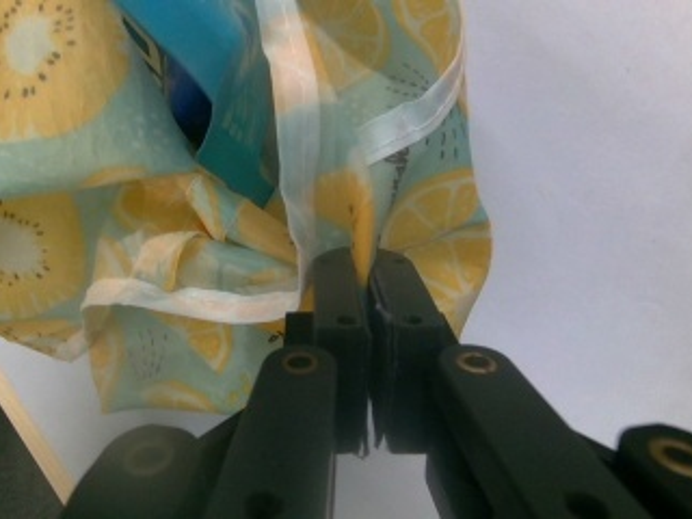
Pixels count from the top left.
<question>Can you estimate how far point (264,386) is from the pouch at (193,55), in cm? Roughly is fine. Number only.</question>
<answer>15</answer>
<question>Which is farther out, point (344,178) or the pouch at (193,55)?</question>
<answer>pouch at (193,55)</answer>
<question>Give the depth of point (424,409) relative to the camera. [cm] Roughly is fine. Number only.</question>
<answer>8</answer>
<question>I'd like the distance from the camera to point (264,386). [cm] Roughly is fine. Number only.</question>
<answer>7</answer>
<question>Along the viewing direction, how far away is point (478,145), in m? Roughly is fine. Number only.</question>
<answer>0.29</answer>
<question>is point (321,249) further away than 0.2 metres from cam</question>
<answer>no</answer>
